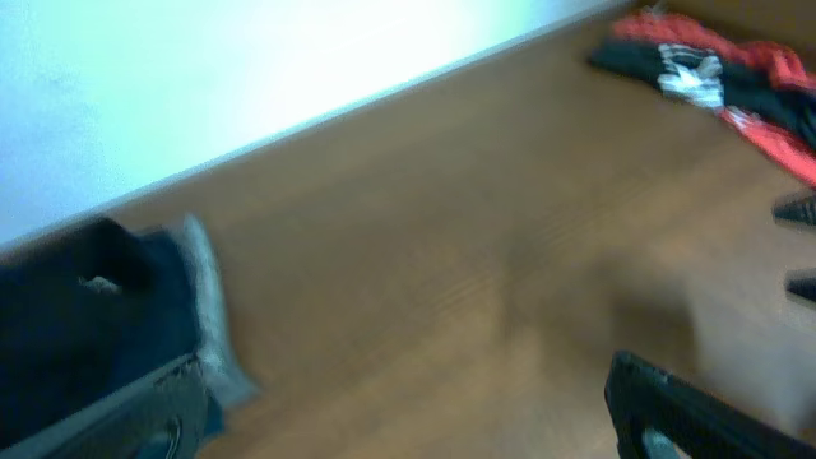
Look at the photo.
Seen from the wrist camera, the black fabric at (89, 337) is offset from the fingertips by 27.4 cm to the left.
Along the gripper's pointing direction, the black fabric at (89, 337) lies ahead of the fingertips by 20.4 cm.
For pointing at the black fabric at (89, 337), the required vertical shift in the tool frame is down.
